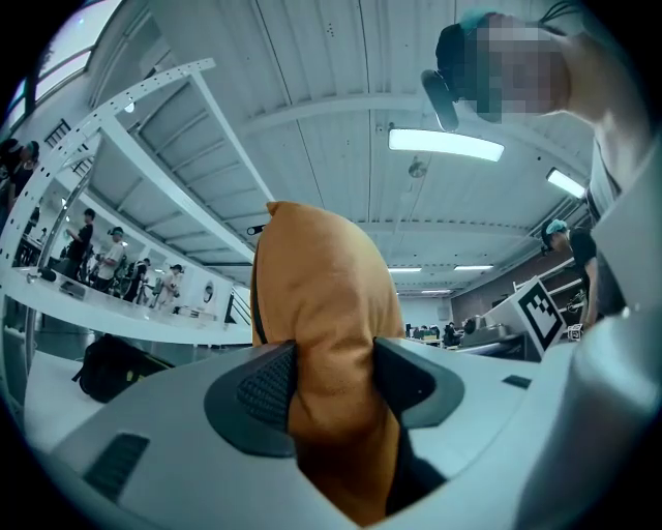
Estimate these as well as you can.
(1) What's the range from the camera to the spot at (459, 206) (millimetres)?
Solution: 2141 millimetres.
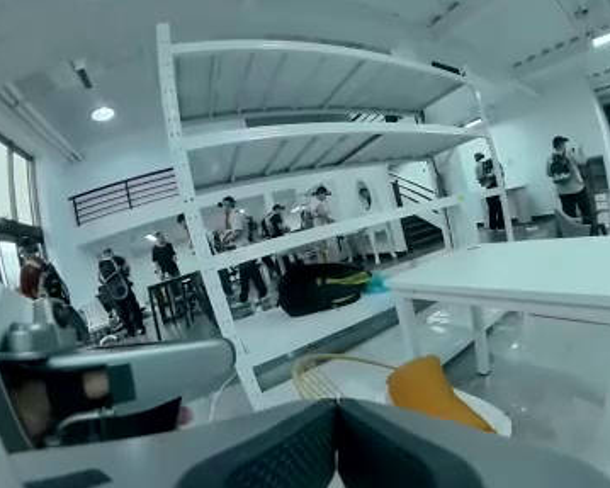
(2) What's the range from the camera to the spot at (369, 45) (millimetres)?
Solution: 2175 millimetres.
